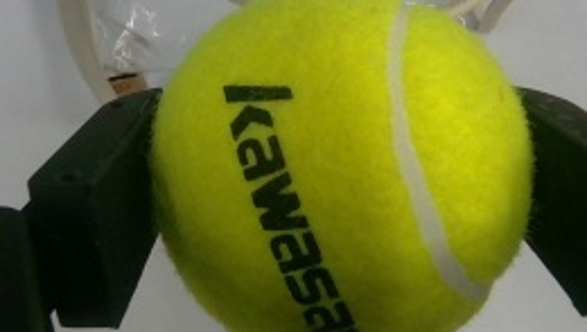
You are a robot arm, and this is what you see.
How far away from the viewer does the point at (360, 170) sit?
Its depth is about 7 centimeters.
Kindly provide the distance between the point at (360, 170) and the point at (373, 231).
Somewhere around 1 centimeter.
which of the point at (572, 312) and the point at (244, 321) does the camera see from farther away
The farther one is the point at (572, 312).
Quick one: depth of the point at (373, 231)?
Roughly 7 centimeters.
